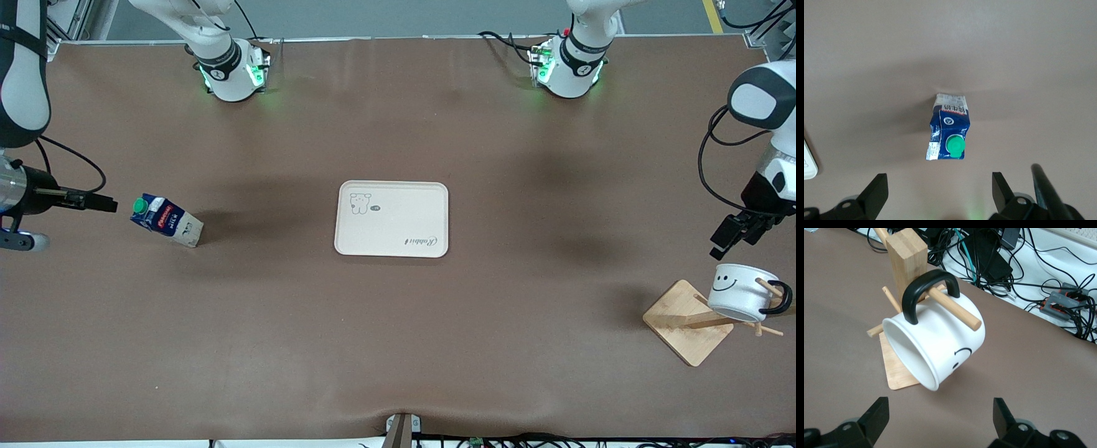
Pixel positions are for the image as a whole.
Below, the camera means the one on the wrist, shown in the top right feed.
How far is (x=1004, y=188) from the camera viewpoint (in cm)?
12.1

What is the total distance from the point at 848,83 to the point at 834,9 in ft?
0.545

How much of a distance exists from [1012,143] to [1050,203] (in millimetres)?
453

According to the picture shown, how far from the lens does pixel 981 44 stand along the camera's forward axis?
43.0 cm

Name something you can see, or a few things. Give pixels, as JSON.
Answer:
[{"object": "tray", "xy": [809, 163]}]

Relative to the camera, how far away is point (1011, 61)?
1.464ft

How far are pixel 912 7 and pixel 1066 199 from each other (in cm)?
77.6

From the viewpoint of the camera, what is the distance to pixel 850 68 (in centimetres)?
43.9

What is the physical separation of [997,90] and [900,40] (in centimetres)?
27.6

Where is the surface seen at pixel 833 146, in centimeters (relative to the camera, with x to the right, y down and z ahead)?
(-34.4, 10.6, 51.4)

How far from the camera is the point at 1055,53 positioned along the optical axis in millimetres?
443

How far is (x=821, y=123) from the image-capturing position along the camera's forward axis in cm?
48.7

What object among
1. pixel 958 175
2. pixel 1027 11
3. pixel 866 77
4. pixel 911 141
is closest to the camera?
pixel 1027 11

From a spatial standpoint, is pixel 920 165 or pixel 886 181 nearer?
pixel 886 181

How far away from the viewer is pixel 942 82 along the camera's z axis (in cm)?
45.9

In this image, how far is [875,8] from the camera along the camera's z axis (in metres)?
0.394

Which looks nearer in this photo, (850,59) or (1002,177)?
(1002,177)

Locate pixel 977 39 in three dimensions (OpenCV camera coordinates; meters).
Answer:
(0.062, -0.170, 0.426)
